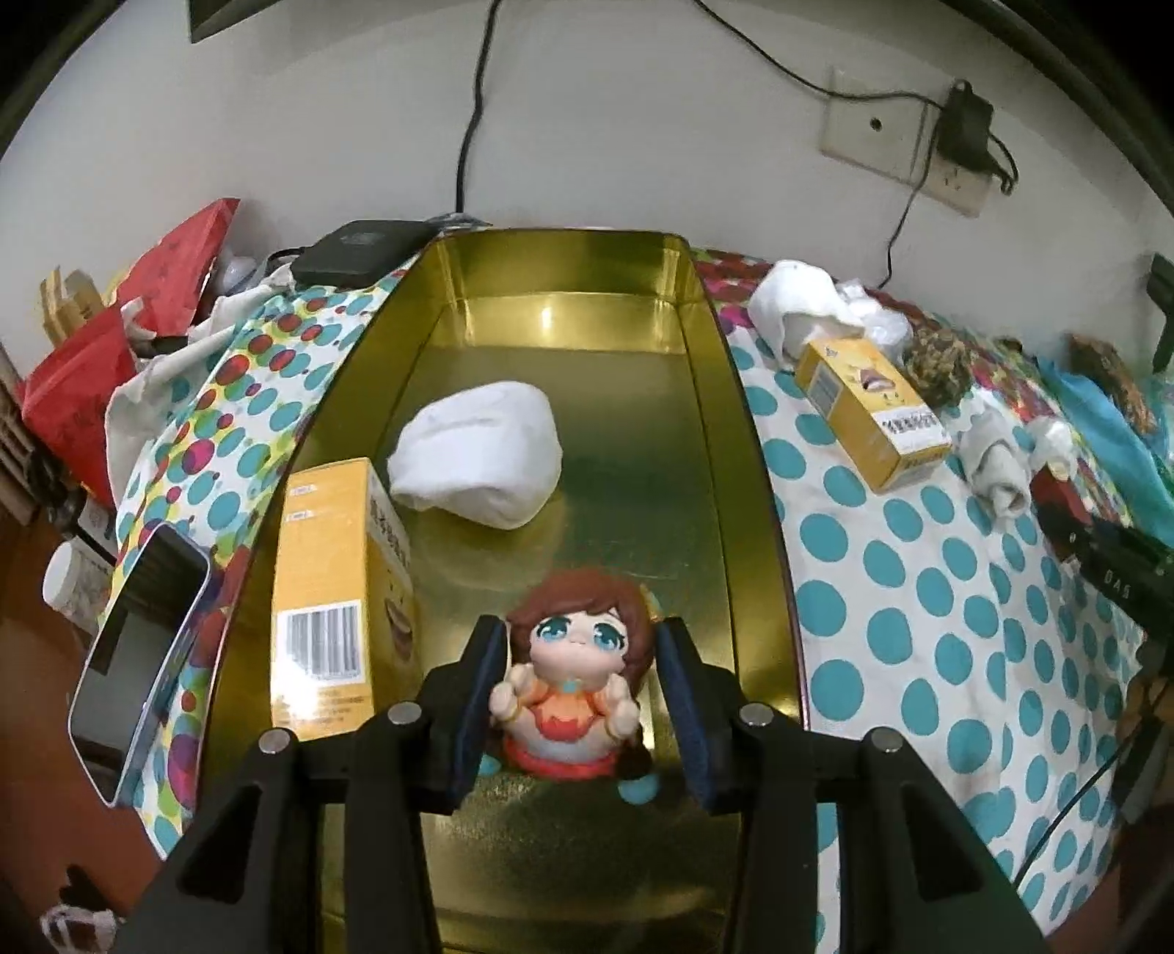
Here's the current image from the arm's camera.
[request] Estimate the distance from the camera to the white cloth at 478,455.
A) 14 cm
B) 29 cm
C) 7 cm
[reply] A) 14 cm
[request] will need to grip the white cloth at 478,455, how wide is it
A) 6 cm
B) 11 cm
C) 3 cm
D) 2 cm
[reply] A) 6 cm
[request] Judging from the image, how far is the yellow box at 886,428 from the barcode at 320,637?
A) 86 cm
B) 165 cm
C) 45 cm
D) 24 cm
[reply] D) 24 cm
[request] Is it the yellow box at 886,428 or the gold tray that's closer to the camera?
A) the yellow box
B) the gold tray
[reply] A) the yellow box
